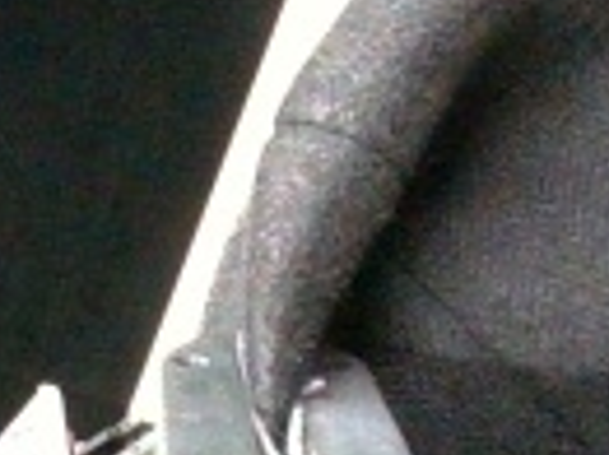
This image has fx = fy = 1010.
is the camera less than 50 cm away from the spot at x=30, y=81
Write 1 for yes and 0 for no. 0
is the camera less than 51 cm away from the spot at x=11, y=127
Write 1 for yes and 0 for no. 0
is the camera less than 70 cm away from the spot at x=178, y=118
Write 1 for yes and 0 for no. 0
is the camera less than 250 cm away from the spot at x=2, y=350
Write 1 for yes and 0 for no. 1
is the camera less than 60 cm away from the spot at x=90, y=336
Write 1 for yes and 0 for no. 0
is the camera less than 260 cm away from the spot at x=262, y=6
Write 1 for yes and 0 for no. 1
